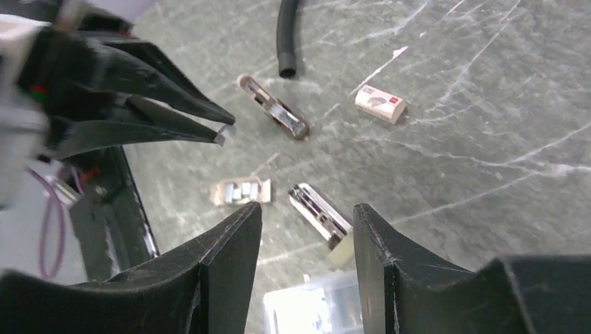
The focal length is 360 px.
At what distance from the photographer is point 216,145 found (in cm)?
53.4

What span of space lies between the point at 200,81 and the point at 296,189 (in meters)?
0.291

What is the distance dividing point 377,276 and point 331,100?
1.340 ft

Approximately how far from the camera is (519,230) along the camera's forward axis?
32.4 centimetres

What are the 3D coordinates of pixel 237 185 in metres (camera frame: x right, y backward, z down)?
(-0.077, -0.484, 0.025)

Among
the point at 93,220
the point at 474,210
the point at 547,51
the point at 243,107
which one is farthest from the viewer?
the point at 93,220

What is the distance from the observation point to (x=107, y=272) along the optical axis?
525mm

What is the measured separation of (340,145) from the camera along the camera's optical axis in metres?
0.442

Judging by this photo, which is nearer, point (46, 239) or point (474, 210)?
point (474, 210)

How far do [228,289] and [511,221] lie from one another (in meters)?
0.324

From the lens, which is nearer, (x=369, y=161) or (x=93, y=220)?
(x=369, y=161)

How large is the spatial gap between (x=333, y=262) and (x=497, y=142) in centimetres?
22.3

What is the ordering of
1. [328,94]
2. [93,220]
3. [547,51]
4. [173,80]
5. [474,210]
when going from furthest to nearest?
[93,220] > [328,94] > [547,51] > [474,210] > [173,80]

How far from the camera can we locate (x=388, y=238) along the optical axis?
0.098 metres

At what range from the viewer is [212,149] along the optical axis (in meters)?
0.534

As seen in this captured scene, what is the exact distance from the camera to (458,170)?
368 mm

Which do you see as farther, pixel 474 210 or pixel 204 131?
pixel 474 210

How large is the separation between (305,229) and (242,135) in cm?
17.6

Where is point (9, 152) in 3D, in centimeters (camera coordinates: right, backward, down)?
(-9.6, -12.7, -0.5)

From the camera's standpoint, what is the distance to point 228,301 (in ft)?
0.322

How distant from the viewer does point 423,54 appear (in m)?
0.439

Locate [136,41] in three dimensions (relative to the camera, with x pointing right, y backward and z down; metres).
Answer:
(-0.096, -0.225, -0.077)

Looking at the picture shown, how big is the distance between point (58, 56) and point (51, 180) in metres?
0.606
